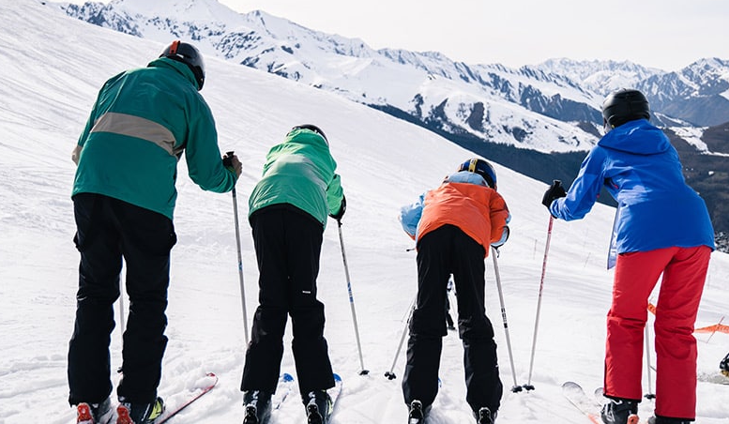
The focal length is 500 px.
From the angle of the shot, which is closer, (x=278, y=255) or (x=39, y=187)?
(x=278, y=255)

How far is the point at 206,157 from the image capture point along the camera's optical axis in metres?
3.15

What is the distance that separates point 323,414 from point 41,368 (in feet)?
6.49

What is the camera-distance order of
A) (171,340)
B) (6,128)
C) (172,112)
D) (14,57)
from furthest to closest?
(14,57) → (6,128) → (171,340) → (172,112)

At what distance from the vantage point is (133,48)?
3011cm

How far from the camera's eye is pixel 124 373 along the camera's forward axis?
2.89 metres

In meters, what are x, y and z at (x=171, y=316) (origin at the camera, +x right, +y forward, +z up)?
(-1.89, 4.87, -1.02)

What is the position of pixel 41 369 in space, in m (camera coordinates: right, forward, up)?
(-2.18, 3.38, -1.06)

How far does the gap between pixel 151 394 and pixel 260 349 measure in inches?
25.8

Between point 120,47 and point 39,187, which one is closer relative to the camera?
point 39,187

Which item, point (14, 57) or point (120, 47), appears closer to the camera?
point (14, 57)

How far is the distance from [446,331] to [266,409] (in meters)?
1.23

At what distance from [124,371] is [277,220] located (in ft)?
4.02

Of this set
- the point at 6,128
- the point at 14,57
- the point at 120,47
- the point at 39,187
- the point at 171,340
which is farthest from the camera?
the point at 120,47

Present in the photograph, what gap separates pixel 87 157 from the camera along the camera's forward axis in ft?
9.23

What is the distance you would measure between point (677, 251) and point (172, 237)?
3084 millimetres

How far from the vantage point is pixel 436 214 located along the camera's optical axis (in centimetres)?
337

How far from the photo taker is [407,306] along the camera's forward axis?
6.32 metres

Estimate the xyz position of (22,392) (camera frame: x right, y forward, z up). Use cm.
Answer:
(-210, 308, -111)

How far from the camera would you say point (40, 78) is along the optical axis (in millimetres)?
19341

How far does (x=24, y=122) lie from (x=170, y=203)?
12.8m

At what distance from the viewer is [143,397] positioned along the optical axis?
2.86m

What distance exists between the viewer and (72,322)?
415 centimetres
